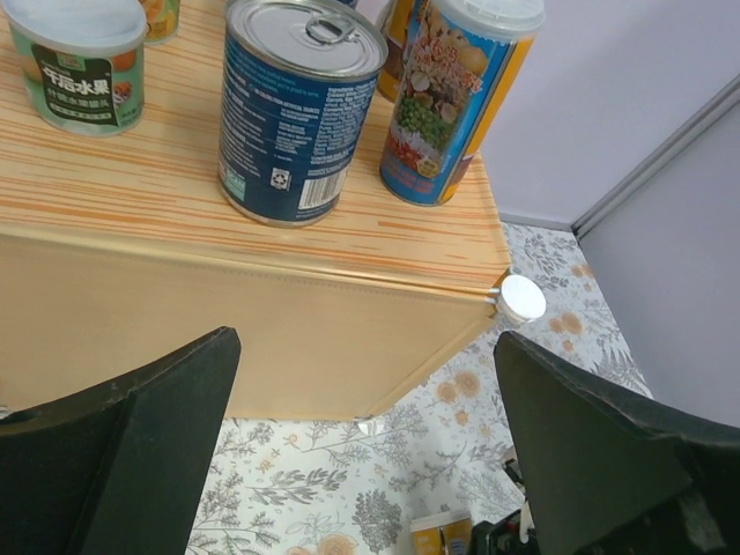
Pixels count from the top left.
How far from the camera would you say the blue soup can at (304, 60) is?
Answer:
Its depth is about 21.4 cm.
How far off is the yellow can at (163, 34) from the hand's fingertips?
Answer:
That's about 32.3 cm.
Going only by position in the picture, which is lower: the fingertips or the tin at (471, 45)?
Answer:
The fingertips are lower in the picture.
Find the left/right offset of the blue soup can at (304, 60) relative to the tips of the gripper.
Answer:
2.9 cm to the left.
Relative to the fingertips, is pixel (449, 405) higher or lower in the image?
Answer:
In the image, pixel (449, 405) appears lower than the fingertips.
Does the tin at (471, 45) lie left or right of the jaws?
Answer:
The answer is right.
